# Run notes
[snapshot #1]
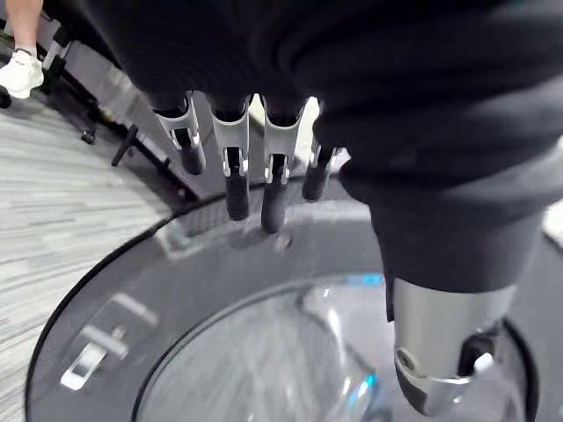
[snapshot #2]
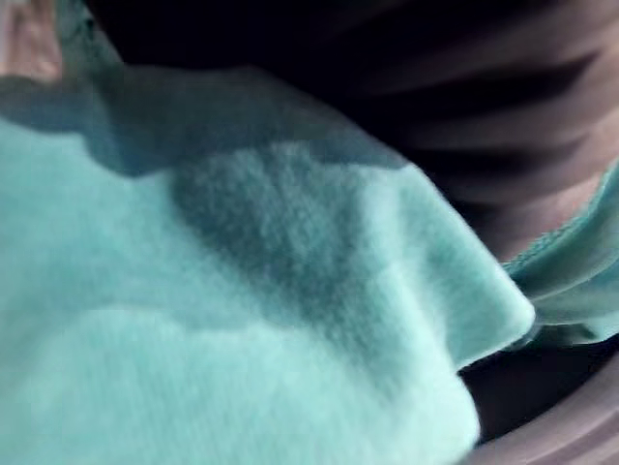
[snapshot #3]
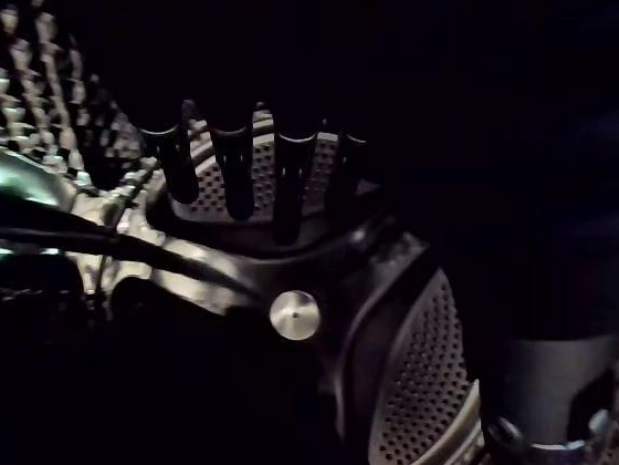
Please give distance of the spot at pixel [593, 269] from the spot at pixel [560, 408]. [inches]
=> 1.5
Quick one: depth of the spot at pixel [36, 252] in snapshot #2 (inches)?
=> 2.2
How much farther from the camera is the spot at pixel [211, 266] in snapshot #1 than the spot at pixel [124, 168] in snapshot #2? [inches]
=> 3.7
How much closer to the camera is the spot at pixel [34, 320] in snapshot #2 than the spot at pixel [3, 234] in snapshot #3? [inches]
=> 4.6
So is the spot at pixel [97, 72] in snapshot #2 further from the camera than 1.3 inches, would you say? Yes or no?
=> Yes.
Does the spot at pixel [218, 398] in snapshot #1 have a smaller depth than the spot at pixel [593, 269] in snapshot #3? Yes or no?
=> No.
